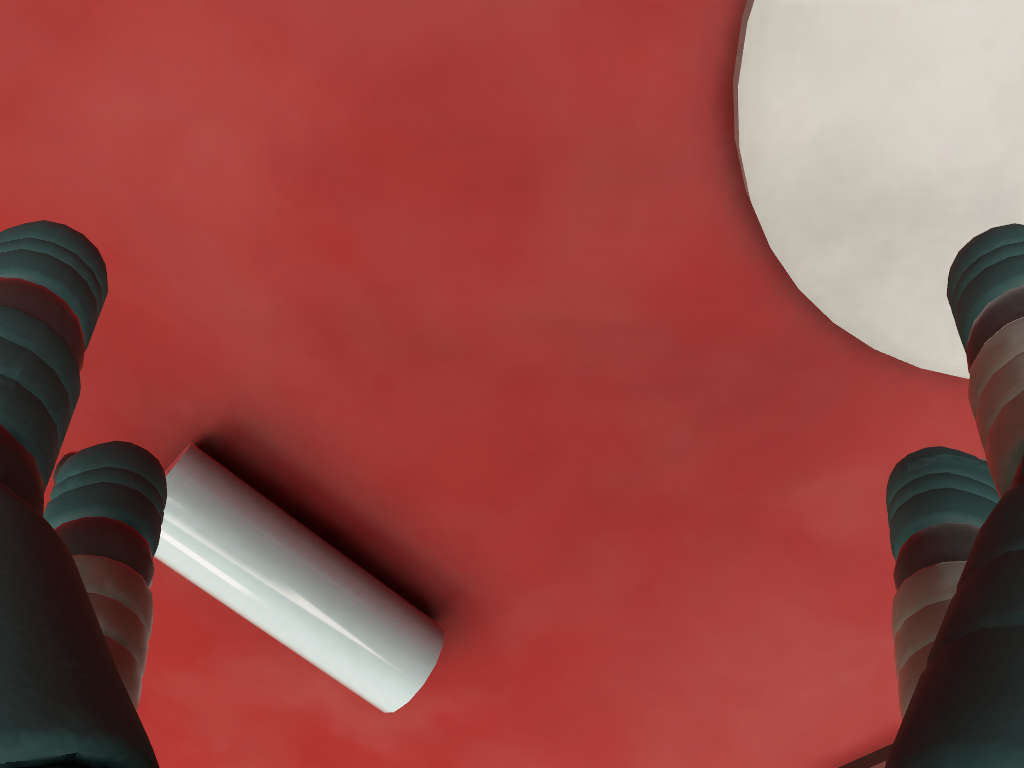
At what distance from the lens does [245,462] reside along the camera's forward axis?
0.21 m

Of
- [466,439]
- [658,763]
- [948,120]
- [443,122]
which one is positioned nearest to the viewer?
[948,120]

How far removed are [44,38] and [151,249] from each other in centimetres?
4.4

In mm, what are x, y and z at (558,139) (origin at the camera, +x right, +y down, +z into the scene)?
(9, -47, 163)

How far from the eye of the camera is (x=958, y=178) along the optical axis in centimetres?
14.7

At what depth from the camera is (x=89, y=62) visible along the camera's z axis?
16.5 cm

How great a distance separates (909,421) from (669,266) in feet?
0.21

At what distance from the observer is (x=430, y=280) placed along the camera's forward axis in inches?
7.11

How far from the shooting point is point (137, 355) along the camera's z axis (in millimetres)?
198

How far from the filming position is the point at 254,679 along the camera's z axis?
251 millimetres

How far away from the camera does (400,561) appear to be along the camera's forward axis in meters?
0.22

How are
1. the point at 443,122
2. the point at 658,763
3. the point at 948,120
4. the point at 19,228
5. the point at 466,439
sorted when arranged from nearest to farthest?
1. the point at 19,228
2. the point at 948,120
3. the point at 443,122
4. the point at 466,439
5. the point at 658,763

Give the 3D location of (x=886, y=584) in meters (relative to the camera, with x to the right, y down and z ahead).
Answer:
(0.092, 0.049, 0.208)

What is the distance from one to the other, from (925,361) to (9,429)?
0.16 metres

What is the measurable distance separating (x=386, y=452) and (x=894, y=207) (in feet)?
0.40

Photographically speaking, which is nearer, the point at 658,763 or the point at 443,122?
the point at 443,122

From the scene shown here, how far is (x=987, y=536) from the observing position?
0.221ft

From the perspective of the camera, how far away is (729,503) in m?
0.20

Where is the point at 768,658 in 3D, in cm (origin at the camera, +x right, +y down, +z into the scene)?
(6.8, 7.3, 22.5)

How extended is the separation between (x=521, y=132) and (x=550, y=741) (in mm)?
178

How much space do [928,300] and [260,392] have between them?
0.14 meters

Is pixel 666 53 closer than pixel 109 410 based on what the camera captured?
Yes

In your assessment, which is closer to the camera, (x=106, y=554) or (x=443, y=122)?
(x=106, y=554)
